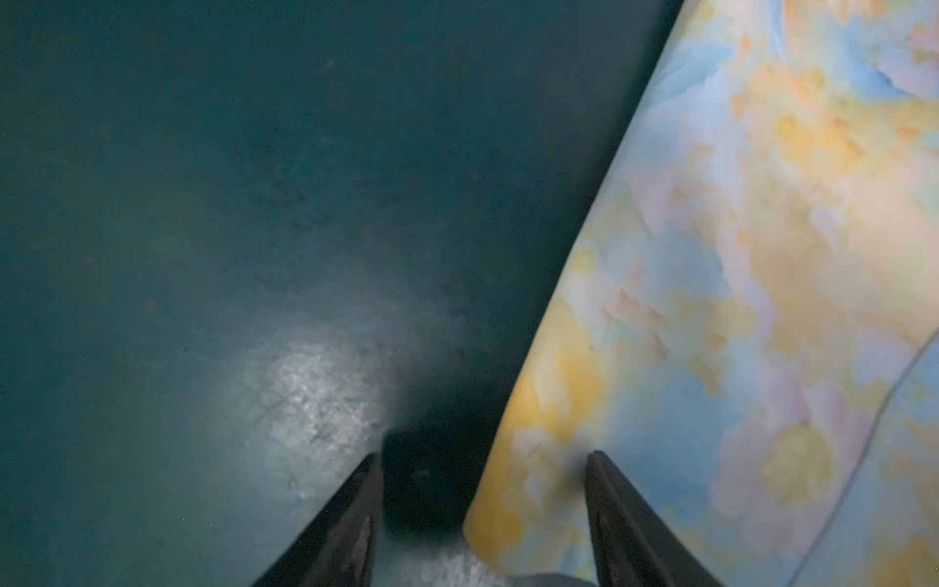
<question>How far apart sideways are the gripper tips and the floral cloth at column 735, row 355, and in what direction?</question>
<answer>right 8.0 centimeters</answer>
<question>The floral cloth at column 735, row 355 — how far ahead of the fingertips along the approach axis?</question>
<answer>2.0 centimeters</answer>
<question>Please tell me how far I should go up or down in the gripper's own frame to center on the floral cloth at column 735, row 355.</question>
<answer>up 2.3 centimeters</answer>
